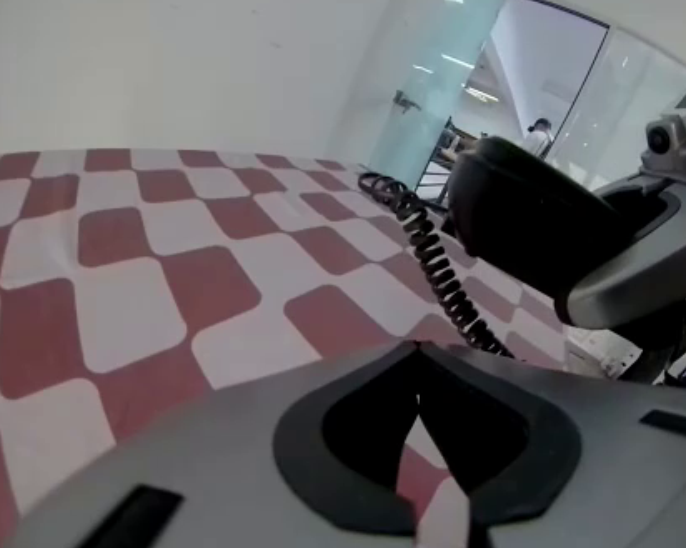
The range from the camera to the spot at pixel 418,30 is 931 mm.
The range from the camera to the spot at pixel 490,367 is 78 mm.
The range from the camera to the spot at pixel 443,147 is 2484 mm.
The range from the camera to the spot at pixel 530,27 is 1116 mm.
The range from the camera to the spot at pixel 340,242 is 318 mm.
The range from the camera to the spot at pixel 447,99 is 1508 mm.
